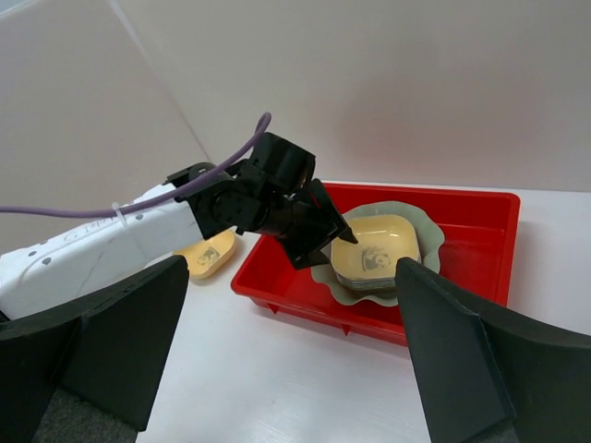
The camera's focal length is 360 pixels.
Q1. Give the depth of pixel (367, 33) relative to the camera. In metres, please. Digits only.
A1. 0.598

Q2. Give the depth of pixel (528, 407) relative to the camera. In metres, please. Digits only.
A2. 0.063

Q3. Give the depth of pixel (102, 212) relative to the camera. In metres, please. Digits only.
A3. 0.363

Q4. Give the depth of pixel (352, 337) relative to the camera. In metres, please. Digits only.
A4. 0.587

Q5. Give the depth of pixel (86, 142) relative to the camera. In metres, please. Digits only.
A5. 0.760

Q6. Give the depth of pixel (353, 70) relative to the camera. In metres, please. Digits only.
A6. 0.660

